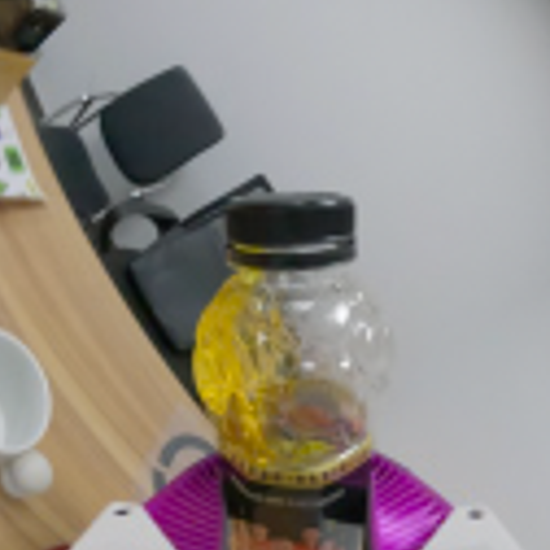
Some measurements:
Input: distance camera the surface at column 255, row 508
(A) 67 mm
(B) 103 mm
(C) 248 mm
(D) 160 mm
Output: B
Input: Report the point-to-point distance between the surface at column 320, row 2 and the surface at column 355, row 102.
(A) 504 mm
(B) 1020 mm
Output: A
Input: Which one is closer to the lens, the surface at column 299, row 316 or the surface at column 320, row 2, in this image?
(A) the surface at column 320, row 2
(B) the surface at column 299, row 316
Output: B
Input: Please tell me the depth of the surface at column 154, row 307 as seen from the camera.
(A) 525 mm
(B) 1016 mm
(C) 1967 mm
Output: B
Input: Does the camera see the surface at column 525, row 24 from a shorter distance than the surface at column 50, row 351?
(A) No
(B) Yes
Output: A
Input: How far does the camera sit from the surface at column 355, row 102?
(A) 2502 mm
(B) 1397 mm
Output: B
Input: Measure the straight-line distance from the surface at column 50, row 351 to the surface at column 154, row 307.
(A) 279 mm
(B) 179 mm
(C) 672 mm
(D) 433 mm
Output: C
